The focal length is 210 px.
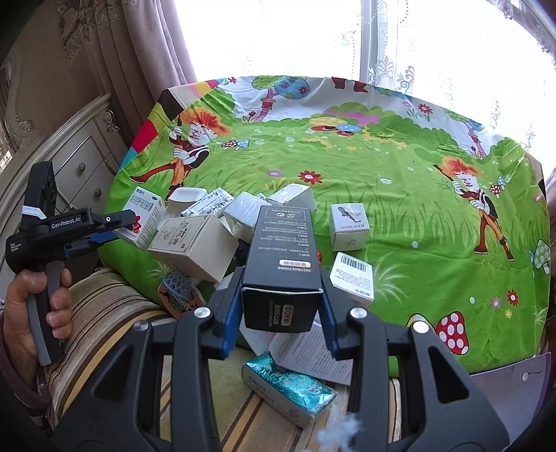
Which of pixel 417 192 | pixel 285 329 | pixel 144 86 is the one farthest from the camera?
pixel 144 86

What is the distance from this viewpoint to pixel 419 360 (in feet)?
0.154

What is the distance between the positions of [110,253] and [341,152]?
1.459ft

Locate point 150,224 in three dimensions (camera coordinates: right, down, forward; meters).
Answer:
(-0.161, 0.010, 0.227)

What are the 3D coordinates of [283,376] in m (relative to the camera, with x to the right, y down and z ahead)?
(0.001, 0.117, 0.124)

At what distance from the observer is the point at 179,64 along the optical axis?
1.613 feet

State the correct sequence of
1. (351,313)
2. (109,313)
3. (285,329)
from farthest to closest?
(109,313)
(285,329)
(351,313)

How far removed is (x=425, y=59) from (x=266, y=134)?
532mm

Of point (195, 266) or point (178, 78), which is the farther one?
point (178, 78)

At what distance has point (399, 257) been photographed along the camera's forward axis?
0.775 ft

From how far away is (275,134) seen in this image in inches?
17.44

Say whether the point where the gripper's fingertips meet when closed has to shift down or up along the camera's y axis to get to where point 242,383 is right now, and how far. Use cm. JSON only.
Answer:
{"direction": "down", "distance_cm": 10.3}

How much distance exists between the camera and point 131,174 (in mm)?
332

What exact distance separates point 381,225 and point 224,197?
0.716 ft

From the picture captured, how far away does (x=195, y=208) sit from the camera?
0.866 ft

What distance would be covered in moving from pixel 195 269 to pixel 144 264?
138 millimetres

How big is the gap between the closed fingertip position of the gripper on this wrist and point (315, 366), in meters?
0.081

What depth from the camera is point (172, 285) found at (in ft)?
0.627

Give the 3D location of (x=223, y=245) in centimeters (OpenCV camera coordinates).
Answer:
(-5.8, 3.0, 20.8)

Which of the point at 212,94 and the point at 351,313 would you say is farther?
the point at 212,94

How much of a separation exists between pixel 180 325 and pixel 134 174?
38.2 centimetres

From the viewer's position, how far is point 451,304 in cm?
18.3

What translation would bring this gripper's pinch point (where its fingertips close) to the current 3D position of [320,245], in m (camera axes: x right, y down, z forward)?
(0.047, 0.000, 0.130)

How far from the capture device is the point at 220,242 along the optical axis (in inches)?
8.07

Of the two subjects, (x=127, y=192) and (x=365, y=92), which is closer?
(x=127, y=192)

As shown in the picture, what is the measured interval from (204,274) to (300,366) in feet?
0.401

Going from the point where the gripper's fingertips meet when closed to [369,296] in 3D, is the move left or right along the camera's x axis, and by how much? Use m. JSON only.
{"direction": "right", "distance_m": 0.070}
